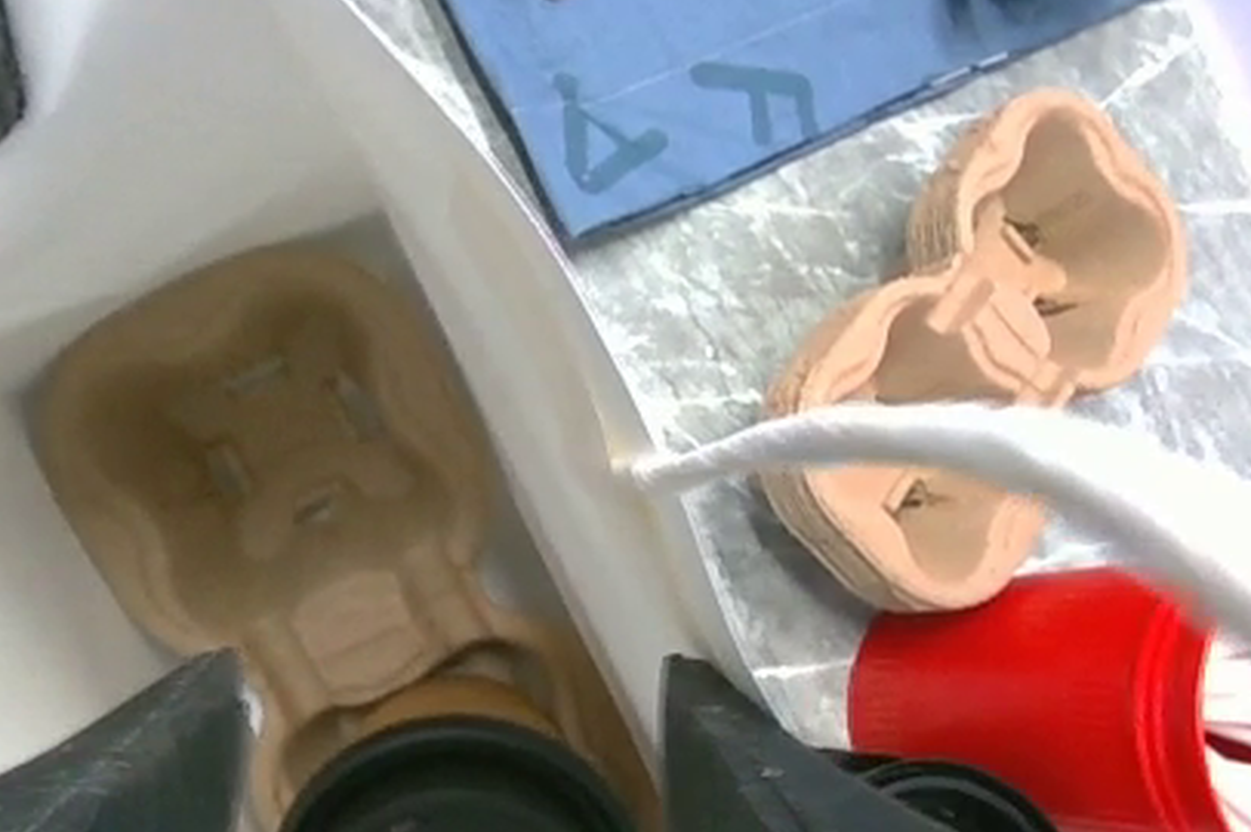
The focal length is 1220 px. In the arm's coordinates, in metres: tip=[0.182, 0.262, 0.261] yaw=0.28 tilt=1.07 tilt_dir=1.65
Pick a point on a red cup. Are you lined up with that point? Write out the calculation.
Red cup: pixel (1052, 713)
Spot straight below the gripper: (201, 708)
Error right in the image ~ 0.254 m
Error up in the image ~ 0.000 m
Image right, in the arm's axes = (cos(yaw), sin(yaw)) = (cos(0.28), sin(0.28)) = (0.961, 0.276)
Image up, in the arm's axes = (-sin(yaw), cos(yaw)) = (-0.276, 0.961)
Move = error right * image right + error up * image up = 0.254 * (0.961, 0.276) + 0.000 * (-0.276, 0.961) = (0.244, 0.070) m
Goal = tip + move = (0.182, 0.262) + (0.244, 0.070) = (0.426, 0.332) m
Length of the move = sqrt(0.244**2 + 0.070**2) = 0.254 m
Lined up (within 0.02 m)? 0.254 >= 0.02, so no
